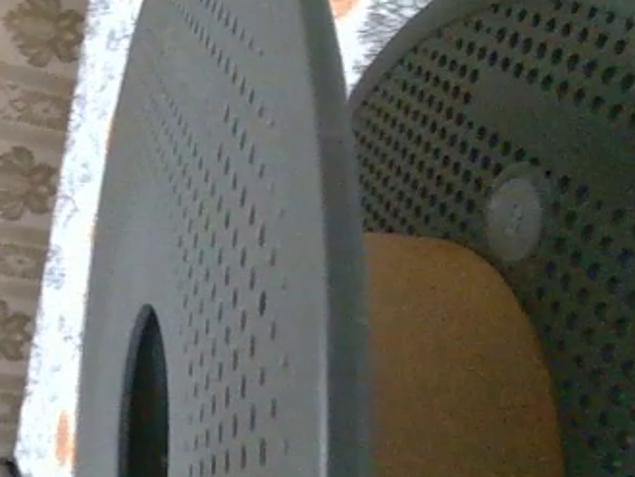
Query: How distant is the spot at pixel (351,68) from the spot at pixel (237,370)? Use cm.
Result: ~18.3 cm
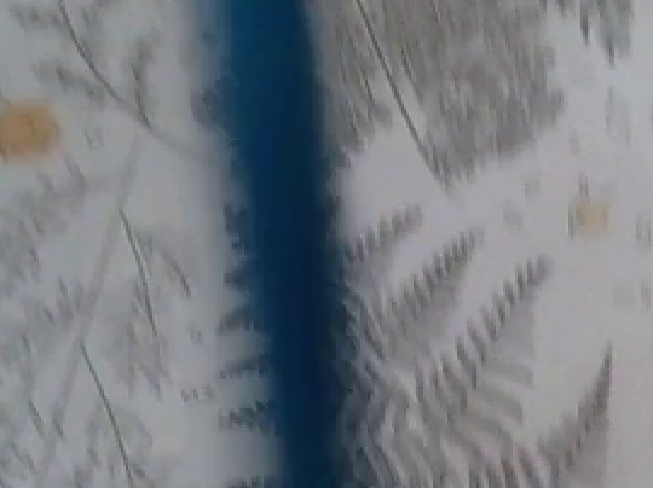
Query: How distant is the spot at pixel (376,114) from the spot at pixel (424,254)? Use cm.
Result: ~4.9 cm
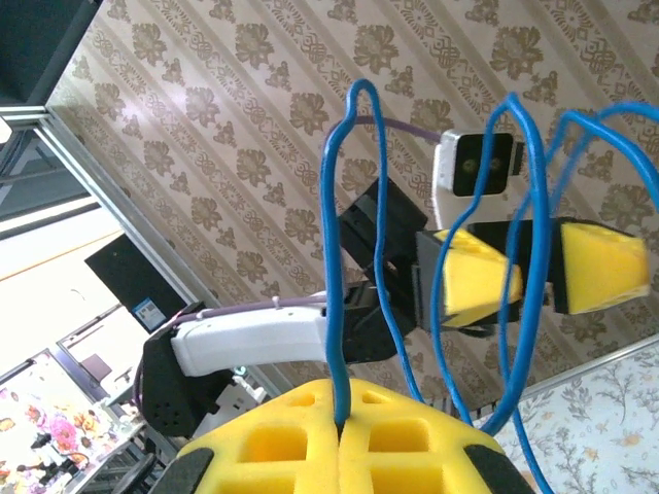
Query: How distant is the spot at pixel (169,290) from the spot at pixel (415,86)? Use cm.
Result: ~68.7 cm
